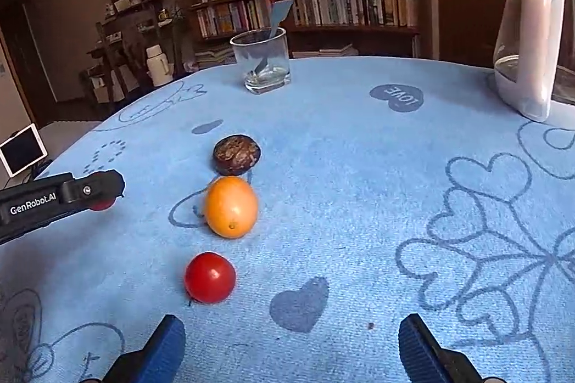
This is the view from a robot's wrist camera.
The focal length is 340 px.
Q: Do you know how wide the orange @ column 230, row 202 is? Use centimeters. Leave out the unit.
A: 3.5
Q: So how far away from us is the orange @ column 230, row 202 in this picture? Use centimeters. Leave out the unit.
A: 20.9
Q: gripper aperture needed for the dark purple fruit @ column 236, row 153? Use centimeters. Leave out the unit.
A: 3.9
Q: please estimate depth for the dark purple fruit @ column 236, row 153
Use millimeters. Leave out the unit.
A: 268
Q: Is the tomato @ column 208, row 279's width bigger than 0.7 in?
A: Yes.
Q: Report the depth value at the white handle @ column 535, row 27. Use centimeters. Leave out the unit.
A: 18.7
